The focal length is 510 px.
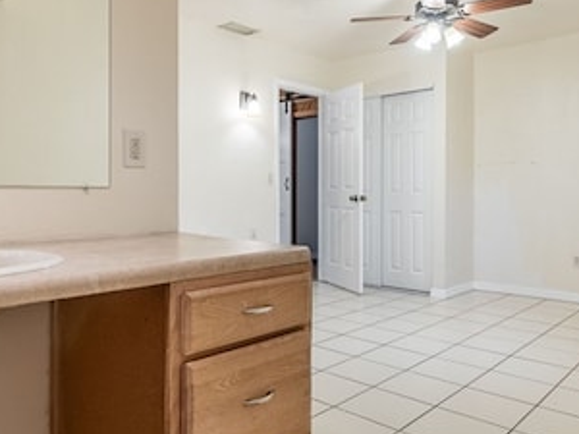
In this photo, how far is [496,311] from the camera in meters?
4.36

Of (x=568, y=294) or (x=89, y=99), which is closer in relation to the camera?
(x=89, y=99)

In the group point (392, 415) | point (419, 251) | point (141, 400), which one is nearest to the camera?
point (141, 400)

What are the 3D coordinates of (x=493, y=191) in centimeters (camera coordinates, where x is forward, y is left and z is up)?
(512, -200, 26)

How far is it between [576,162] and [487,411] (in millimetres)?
3040

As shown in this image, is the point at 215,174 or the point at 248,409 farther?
the point at 215,174

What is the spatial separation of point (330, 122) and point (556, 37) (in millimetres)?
2172

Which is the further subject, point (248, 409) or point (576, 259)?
point (576, 259)

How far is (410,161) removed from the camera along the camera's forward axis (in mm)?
5182

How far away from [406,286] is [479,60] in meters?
2.37

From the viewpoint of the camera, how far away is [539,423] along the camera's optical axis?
231 centimetres

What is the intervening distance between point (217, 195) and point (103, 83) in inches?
108

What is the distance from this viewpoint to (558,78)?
4.63 meters

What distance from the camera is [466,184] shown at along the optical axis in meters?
5.13

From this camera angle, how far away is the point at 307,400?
4.65ft

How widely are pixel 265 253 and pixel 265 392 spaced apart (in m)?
0.34

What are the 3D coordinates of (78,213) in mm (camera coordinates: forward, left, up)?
(1543, 654, 16)

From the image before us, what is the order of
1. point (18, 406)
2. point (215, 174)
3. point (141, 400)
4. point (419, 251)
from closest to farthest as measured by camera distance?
point (141, 400), point (18, 406), point (215, 174), point (419, 251)

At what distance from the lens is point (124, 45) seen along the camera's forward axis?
1.61 metres

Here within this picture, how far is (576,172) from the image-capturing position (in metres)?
4.61

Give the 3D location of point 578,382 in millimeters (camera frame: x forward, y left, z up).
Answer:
(2783, -1497, -855)

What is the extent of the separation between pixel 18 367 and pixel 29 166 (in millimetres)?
579

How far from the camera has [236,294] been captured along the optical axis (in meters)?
1.21
